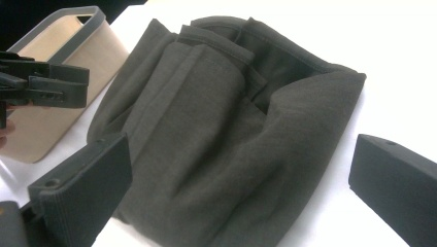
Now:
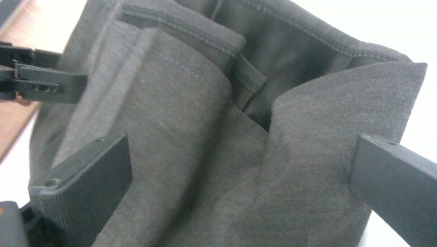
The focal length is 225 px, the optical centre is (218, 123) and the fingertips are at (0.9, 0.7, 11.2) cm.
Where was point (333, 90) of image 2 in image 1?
[307, 85]
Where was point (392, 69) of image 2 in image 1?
[343, 75]
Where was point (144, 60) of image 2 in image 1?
[197, 61]
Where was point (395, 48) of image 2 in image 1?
[349, 67]
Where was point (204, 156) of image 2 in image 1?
[228, 119]
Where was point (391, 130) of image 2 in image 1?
[341, 106]
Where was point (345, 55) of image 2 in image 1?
[318, 71]
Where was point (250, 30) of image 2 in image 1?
[257, 52]
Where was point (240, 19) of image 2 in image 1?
[251, 45]
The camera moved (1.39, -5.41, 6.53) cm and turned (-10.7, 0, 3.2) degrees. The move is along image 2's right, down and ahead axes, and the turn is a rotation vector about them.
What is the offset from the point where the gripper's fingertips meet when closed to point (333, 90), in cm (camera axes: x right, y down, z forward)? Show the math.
Match in image 1: (307, 85)
Lens distortion: small
Corrected for the turn = (307, 85) rotated by (10.7, 0, -3.2) degrees = (308, 35)
Disparity in y = 35 − 90 = -55 px
Pixels from centre = 35 − 123 = -88 px
Depth = (focal length × move down − pixels from centre × move ahead) ÷ disparity = (225 × (-5.41) − (-88) × 6.53) ÷ (-55) = (-1217.25 − (-574.64)) ÷ (-55) = -642.61 ÷ (-55) = 11.7 cm
Right of the camera = (x − centre x) × depth ÷ focal length = (333 − 218) × 11.7 ÷ 225 = 6.0 cm
Down from the camera = (y − centre y) × depth ÷ focal length = (90 − 123) × 11.7 ÷ 225 = -1.7 cm
Offset = (right, down, depth) − fingertips = (6.0, -1.7, 11.7) − (0.9, 0.7, 11.2) = (5.1, -2.4, 0.5) cm
Between the fingers? no
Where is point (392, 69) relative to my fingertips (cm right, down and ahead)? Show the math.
Match in image 1: (343, 75)
Lens distortion: small
Corrected for the turn = (343, 75) rotated by (10.7, 0, -3.2) degrees = (347, 21)
Disparity in y = 21 − 69 = -48 px
Pixels from centre = 21 − 123 = -102 px
Depth = (focal length × move down − pixels from centre × move ahead) ÷ disparity = (225 × (-5.41) − (-102) × 6.53) ÷ (-48) = (-1217.25 − (-666.06)) ÷ (-48) = -551.19 ÷ (-48) = 11.5 cm
Right of the camera = (x − centre x) × depth ÷ focal length = (392 − 218) × 11.5 ÷ 225 = 8.9 cm
Down from the camera = (y − centre y) × depth ÷ focal length = (69 − 123) × 11.5 ÷ 225 = -2.8 cm
Offset = (right, down, depth) − fingertips = (8.9, -2.8, 11.5) − (0.9, 0.7, 11.2) = (8.0, -3.5, 0.3) cm
Between the fingers? no
